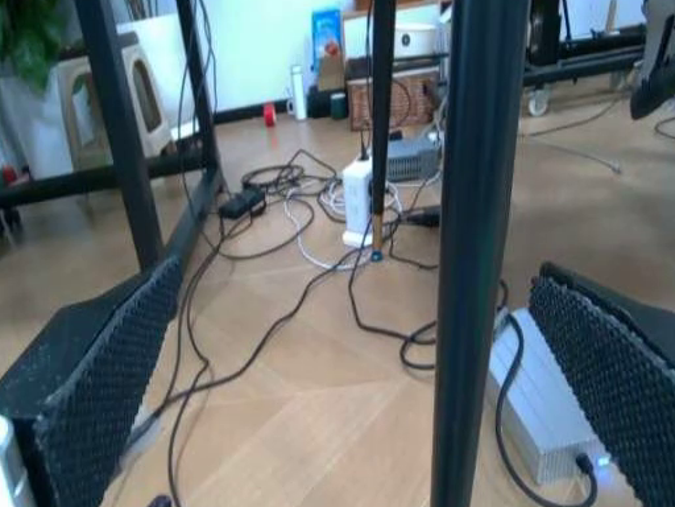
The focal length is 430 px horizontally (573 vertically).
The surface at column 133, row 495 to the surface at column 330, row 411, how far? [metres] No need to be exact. Roughly 0.32 m.
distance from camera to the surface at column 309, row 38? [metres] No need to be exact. 2.42 m, roughly.
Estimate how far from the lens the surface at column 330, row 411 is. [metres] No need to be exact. 0.72 m, roughly.
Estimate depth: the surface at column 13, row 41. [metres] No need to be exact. 1.85 m from the camera.
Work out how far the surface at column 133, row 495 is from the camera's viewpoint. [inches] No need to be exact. 25 in.
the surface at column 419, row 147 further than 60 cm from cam Yes
